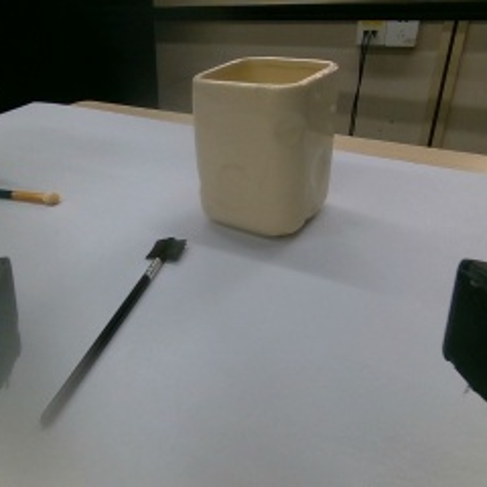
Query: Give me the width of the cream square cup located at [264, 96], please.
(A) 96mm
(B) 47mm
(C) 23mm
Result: (A)
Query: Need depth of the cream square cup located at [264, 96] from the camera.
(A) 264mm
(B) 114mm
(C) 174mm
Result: (A)
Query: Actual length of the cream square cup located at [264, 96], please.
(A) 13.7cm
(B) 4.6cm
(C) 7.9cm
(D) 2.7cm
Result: (A)
